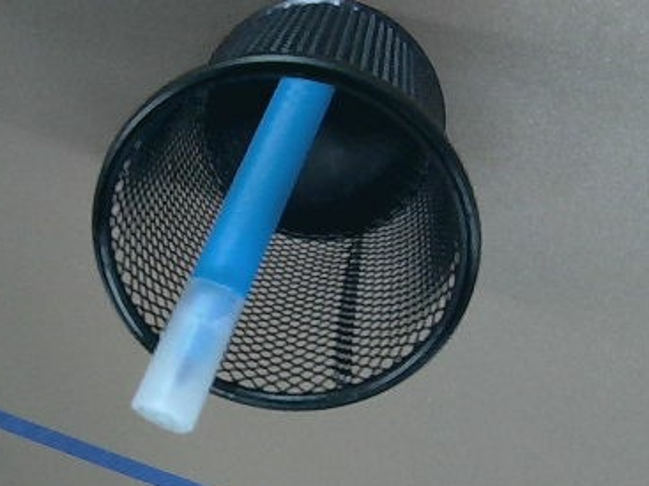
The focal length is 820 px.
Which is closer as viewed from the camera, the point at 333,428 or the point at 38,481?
the point at 333,428

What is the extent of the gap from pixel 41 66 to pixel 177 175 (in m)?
0.072

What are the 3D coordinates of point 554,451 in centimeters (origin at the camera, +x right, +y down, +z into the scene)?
(9.1, 8.3, 32.8)

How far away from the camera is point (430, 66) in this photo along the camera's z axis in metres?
0.261

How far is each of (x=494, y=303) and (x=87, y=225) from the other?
15.4 centimetres

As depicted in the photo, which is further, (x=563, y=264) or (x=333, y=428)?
(x=333, y=428)

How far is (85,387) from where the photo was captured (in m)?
0.336

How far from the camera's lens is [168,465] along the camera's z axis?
0.350 meters

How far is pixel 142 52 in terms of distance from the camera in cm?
27.3

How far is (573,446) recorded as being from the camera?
327 mm

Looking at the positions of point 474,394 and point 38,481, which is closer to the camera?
point 474,394

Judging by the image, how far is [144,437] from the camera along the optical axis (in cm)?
34.4

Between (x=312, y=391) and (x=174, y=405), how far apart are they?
56mm

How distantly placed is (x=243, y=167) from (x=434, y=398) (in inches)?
6.51

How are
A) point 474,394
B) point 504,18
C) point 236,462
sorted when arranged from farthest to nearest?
point 236,462 > point 474,394 > point 504,18

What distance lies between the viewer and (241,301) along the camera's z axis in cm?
17.4

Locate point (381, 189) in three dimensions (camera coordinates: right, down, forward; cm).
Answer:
(1.9, -1.8, 28.5)

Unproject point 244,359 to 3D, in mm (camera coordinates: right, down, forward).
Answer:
(-22, 32, 219)

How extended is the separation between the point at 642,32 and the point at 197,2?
5.45 inches

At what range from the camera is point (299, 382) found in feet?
0.696

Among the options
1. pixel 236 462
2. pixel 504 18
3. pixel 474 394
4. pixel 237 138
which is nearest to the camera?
pixel 504 18

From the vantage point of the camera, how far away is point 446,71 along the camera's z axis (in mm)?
269

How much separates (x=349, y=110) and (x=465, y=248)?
102 mm
